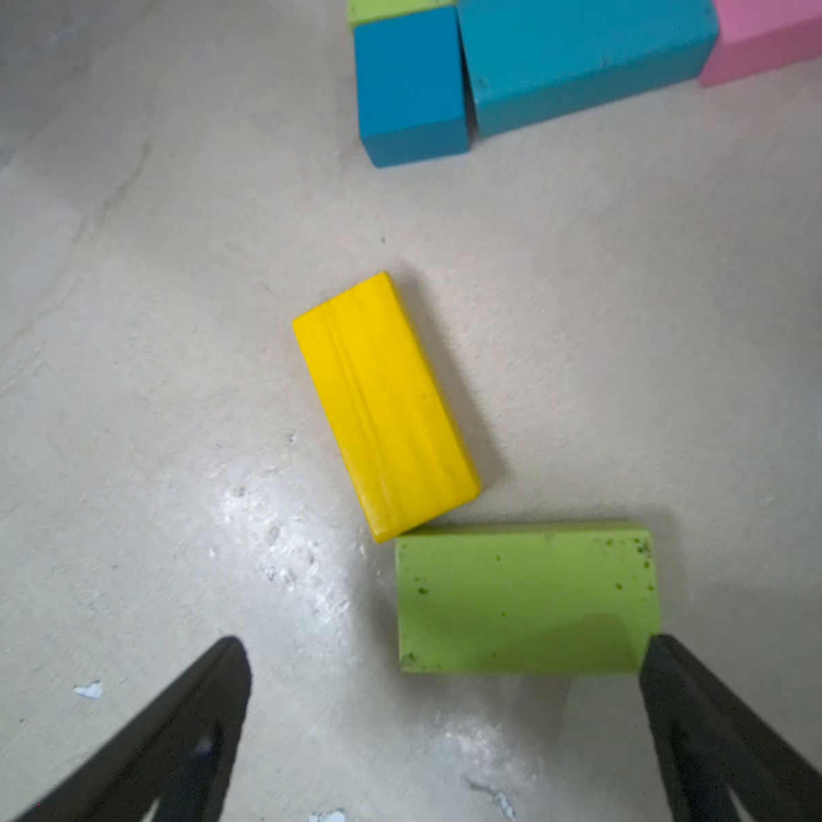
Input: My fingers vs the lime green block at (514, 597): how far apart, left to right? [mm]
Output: 15 right
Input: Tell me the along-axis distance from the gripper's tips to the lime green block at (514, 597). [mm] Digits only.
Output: 16
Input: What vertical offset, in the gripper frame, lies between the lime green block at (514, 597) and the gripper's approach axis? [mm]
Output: 2 up
